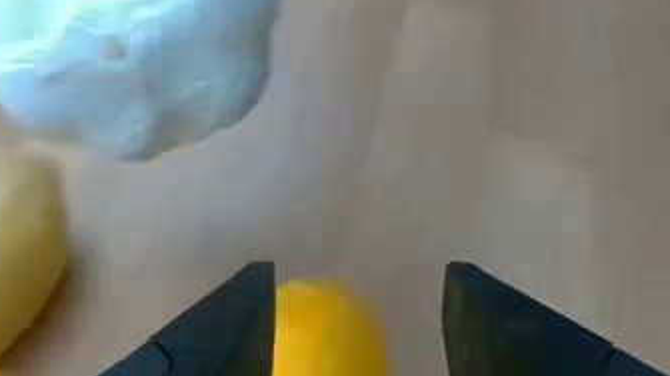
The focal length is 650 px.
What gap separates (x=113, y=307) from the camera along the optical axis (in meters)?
0.220

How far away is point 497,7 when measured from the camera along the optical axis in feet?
1.074

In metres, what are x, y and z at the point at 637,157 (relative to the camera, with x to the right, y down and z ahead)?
(0.126, -0.013, 0.279)

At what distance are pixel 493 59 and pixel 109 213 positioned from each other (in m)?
0.185

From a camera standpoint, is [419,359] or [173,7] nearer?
[173,7]

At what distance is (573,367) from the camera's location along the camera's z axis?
0.070 meters

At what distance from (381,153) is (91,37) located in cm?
16.6

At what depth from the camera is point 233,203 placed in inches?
9.79

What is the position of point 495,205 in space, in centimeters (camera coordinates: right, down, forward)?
(6.2, 0.7, 25.9)

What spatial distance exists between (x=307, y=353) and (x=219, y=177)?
0.342 ft

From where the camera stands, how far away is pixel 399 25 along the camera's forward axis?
12.37 inches

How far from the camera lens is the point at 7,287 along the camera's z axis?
18.5 centimetres

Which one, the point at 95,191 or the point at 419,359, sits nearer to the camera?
the point at 419,359

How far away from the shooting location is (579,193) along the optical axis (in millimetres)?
265

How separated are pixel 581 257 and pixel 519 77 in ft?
0.303

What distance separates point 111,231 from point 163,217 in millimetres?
20

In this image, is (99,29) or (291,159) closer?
(99,29)

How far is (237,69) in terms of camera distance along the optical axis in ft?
0.426

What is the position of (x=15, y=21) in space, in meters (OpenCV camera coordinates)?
(-0.061, -0.032, 0.119)

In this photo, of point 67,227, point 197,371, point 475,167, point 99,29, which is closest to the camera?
point 197,371

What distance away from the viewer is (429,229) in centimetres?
25.0

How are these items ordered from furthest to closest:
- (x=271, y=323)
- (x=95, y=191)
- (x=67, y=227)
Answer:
(x=95, y=191) → (x=67, y=227) → (x=271, y=323)

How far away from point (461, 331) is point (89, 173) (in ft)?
0.639
